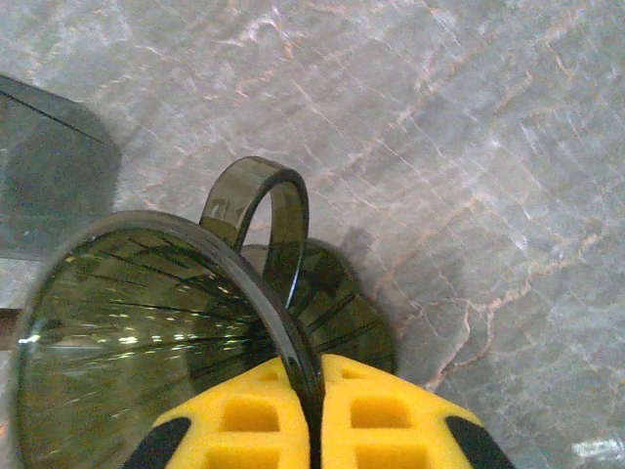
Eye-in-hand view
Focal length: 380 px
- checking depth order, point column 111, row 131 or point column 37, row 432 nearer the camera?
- Point column 37, row 432
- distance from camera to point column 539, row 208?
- 6.0 inches
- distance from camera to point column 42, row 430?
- 4.5 inches
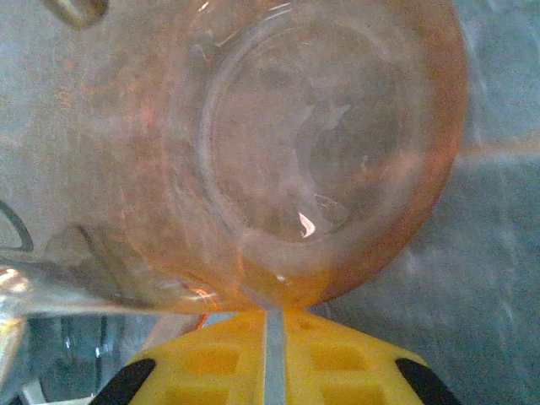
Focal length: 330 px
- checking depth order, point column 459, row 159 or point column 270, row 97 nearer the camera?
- Point column 459, row 159
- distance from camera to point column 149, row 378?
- 2.3 inches
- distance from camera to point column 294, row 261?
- 4.1 inches
